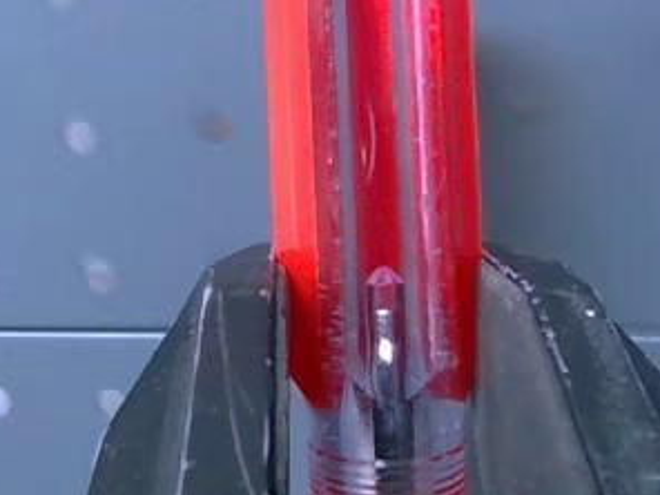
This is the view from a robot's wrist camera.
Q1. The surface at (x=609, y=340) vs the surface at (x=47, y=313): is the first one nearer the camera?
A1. yes

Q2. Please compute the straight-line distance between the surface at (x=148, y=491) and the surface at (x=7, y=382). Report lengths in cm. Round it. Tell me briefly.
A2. Just about 11 centimetres.

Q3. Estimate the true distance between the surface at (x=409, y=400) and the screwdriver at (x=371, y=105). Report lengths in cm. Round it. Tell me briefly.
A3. Just about 3 centimetres.

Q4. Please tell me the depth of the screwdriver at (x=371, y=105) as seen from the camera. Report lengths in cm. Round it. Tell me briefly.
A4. Somewhere near 9 centimetres.

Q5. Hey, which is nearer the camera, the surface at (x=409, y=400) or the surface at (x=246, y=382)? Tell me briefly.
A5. The surface at (x=246, y=382) is closer.

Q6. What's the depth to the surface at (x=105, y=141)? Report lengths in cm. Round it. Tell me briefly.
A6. Approximately 15 centimetres.

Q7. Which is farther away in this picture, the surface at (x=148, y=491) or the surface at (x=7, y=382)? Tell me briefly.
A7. The surface at (x=7, y=382) is further.

